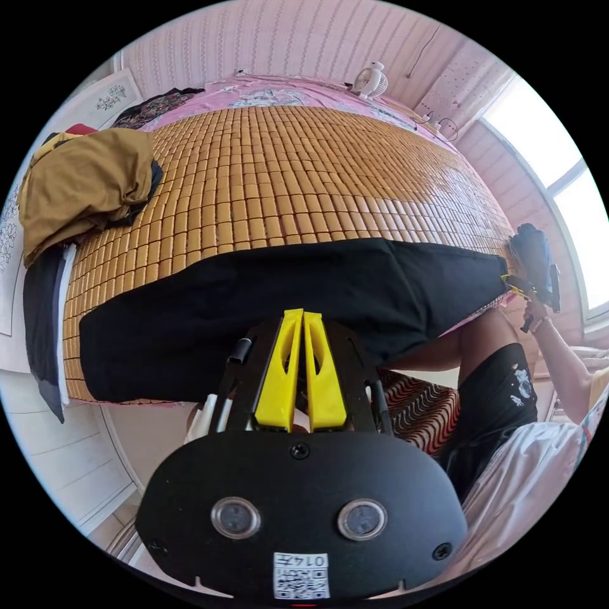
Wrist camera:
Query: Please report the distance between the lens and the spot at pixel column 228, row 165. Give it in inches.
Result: Somewhere near 10.1 in.
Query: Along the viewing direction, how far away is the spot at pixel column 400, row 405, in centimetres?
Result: Maybe 33.0 cm.
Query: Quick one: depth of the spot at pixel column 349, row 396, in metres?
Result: The spot at pixel column 349, row 396 sits about 0.067 m away.
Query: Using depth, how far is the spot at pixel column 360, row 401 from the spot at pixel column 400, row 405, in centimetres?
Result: Close to 36.5 cm.
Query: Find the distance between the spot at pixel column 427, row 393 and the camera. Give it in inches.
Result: Somewhere near 12.0 in.
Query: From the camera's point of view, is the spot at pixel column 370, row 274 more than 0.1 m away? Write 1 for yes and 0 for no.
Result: 1
